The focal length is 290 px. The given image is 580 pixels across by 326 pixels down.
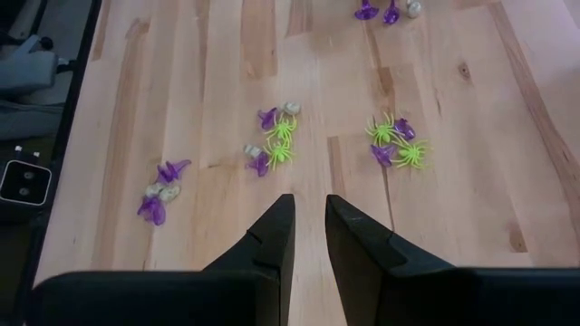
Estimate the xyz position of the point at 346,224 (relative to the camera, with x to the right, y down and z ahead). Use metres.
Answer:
(0.016, 0.017, 0.081)

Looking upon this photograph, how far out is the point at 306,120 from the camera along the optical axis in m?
0.282

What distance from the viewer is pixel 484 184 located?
0.223 m

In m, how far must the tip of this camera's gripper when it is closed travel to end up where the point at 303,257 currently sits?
0.144

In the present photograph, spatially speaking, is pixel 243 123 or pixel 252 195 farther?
pixel 243 123

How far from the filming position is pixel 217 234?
266 mm

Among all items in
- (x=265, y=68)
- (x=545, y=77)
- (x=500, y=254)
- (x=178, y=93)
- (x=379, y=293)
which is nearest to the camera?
(x=379, y=293)

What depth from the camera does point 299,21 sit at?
327mm

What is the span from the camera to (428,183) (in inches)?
9.22

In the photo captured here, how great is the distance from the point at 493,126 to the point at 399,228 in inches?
4.47

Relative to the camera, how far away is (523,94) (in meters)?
0.237

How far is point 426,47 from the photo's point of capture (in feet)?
0.902

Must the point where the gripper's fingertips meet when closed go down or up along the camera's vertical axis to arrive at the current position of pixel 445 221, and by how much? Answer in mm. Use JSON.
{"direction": "down", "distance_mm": 26}

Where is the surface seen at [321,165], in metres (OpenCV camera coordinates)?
(0.029, 0.003, 0.263)

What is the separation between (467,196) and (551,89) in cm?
11.3

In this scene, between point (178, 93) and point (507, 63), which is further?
point (178, 93)

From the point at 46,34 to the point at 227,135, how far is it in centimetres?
272.0

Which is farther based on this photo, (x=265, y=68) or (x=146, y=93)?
(x=146, y=93)

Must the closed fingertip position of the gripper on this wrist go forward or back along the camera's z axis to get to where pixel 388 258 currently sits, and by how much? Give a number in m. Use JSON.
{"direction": "back", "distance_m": 0.046}

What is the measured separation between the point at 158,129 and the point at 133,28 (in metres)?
0.180

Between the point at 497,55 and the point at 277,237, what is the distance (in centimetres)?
28.3

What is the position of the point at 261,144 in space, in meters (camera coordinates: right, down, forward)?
(-0.026, -0.017, 0.285)

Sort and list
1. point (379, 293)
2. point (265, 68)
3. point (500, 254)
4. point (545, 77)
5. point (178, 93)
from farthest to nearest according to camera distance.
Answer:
point (178, 93) → point (265, 68) → point (545, 77) → point (500, 254) → point (379, 293)

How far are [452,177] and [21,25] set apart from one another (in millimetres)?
3089

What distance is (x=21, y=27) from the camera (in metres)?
2.191

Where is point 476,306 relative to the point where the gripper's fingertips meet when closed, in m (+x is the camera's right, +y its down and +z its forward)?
(0.013, 0.000, -0.073)

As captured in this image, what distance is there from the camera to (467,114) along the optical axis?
244mm
